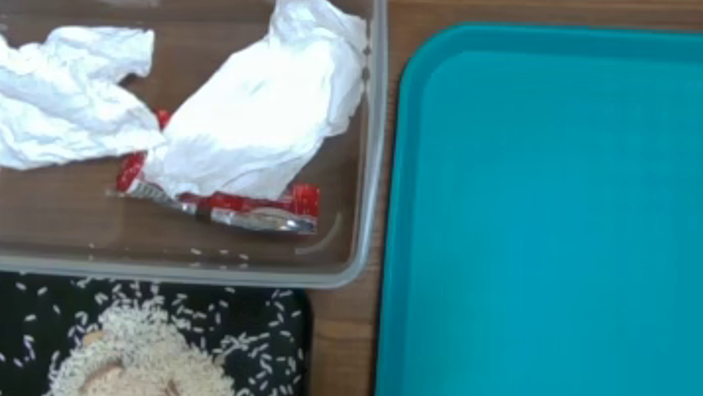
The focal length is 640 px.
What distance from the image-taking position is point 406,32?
43.1cm

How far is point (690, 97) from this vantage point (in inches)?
16.17

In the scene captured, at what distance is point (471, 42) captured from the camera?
1.368ft

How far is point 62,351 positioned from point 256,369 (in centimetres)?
12.9

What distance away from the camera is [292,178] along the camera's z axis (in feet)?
1.296

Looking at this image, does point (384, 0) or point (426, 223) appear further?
point (426, 223)

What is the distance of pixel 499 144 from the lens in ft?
1.357

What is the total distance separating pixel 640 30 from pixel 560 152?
0.326ft

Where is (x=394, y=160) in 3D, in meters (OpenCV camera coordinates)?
(0.027, -0.023, 0.405)

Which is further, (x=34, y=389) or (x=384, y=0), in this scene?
(x=34, y=389)

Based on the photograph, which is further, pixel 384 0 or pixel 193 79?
pixel 193 79

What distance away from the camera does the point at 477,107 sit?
16.43 inches

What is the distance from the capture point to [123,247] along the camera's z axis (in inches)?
16.52

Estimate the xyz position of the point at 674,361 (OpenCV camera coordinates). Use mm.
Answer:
(197, 100, 390)

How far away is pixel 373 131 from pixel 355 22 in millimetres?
103

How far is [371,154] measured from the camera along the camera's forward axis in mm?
323

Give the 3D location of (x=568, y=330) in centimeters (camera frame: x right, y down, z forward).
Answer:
(13.4, 8.2, 39.6)

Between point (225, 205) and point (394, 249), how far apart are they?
10.8 cm

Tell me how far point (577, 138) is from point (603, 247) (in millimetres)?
70

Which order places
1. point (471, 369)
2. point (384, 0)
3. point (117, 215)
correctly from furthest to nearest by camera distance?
point (117, 215) > point (471, 369) > point (384, 0)

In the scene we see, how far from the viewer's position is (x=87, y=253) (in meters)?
0.420

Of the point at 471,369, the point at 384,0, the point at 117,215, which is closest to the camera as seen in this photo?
the point at 384,0

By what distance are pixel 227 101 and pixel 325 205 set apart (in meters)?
0.092
